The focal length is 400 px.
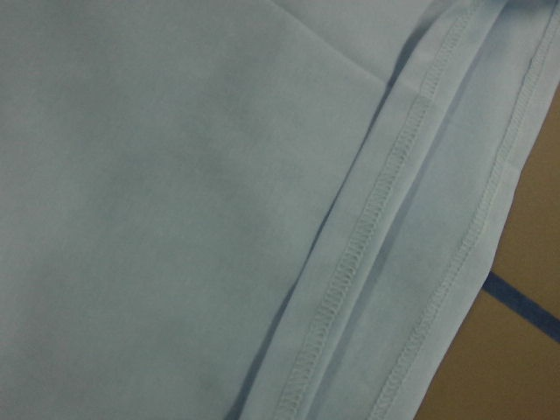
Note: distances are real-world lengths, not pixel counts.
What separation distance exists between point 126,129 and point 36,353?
0.088m

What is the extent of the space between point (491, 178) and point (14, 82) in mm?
209

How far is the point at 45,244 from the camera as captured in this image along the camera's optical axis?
0.147 meters

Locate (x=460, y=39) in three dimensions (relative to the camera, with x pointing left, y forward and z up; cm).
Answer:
(-8.9, 20.0, 8.4)

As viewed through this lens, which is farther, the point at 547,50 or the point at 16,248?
the point at 547,50

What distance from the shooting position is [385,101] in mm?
187

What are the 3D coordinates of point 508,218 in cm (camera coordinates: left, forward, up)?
(-11.0, 19.6, -0.5)

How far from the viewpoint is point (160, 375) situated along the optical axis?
0.492 feet

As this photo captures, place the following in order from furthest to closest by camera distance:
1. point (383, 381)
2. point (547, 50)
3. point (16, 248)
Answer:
1. point (547, 50)
2. point (383, 381)
3. point (16, 248)

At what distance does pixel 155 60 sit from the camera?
16.5 cm

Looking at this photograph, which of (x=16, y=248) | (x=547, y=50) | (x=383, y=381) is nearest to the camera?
(x=16, y=248)

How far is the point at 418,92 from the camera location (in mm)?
189

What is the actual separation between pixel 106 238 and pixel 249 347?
6.9cm

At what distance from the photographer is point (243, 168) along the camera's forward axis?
0.168 meters

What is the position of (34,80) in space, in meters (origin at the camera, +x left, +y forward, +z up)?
(0.094, 0.154, 0.049)

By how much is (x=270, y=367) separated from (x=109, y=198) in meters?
0.091

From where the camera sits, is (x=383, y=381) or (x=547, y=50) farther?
(x=547, y=50)

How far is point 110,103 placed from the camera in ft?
0.521

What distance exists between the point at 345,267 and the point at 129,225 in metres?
0.088

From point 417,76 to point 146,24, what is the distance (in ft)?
0.403

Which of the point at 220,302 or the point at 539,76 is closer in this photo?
the point at 220,302

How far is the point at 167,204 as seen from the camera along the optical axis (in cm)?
15.9

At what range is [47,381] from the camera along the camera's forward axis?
14.2 centimetres
